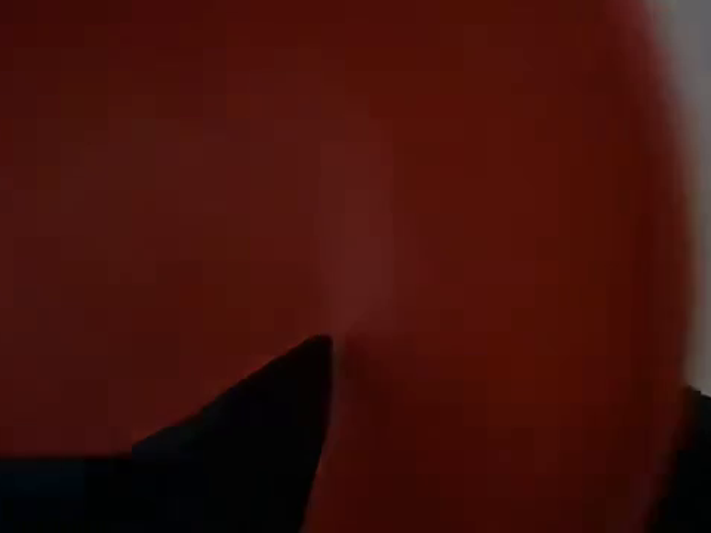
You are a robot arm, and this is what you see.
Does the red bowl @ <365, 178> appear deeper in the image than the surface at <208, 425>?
Yes.
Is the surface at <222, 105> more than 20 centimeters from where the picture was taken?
No.
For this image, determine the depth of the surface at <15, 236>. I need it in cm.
12.2 centimeters.
